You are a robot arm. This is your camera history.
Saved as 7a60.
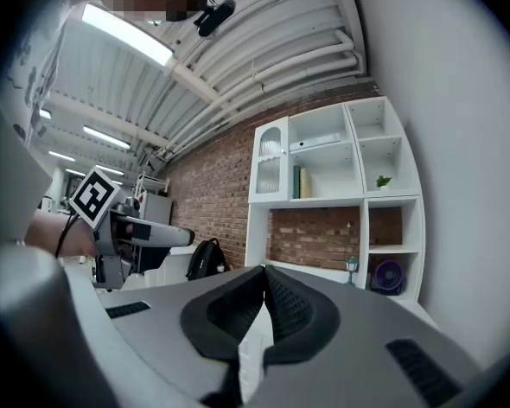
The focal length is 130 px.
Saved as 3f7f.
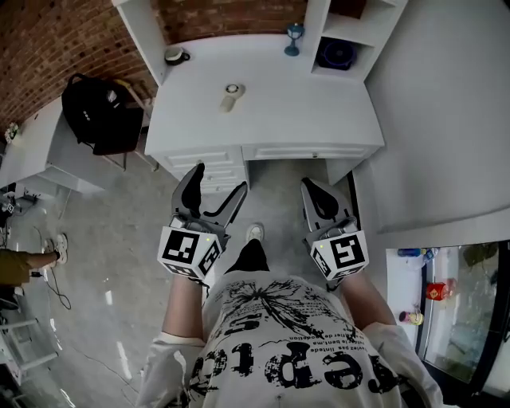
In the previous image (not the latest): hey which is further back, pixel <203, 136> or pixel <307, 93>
pixel <203, 136>

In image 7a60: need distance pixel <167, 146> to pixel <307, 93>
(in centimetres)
292.8

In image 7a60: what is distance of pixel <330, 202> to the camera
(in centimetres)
71.0

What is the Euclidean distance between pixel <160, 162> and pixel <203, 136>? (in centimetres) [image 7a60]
233.8

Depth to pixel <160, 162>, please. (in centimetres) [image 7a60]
341.2

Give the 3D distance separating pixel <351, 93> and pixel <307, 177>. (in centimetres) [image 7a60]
116.7

